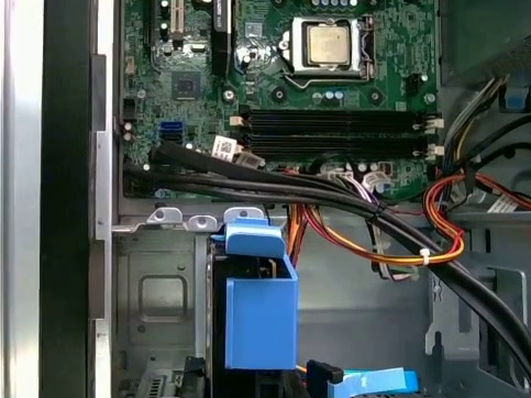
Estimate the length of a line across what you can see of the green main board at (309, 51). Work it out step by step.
Physical size ≈ 24.3 cm
Edges: (124, 51), (435, 51)
Size in the image = 435 - 124 = 311 px
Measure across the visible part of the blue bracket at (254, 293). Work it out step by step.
Physical size ≈ 2.0 cm
Edges: (227, 294), (297, 293)
Size in the image = √((297 - 227)² + (294 - 293)²) = 70 px
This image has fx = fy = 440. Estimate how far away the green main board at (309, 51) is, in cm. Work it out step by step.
Depth = focal length × physical size / size in the image = 440 × 24.3 / 311 = 34.4 cm
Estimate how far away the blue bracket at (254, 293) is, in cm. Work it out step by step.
Depth = focal length × physical size / size in the image = 440 × 2.0 / 70 = 12.6 cm
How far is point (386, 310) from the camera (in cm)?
34.6
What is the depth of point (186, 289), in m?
0.34
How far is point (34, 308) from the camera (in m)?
0.34
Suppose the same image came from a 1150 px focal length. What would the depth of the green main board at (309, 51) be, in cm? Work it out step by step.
Depth = focal length × physical size / size in the image = 1150 × 24.3 / 311 = 89.9 cm
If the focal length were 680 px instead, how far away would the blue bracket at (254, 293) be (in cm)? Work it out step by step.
Depth = focal length × physical size / size in the image = 680 × 2.0 / 70 = 19.4 cm
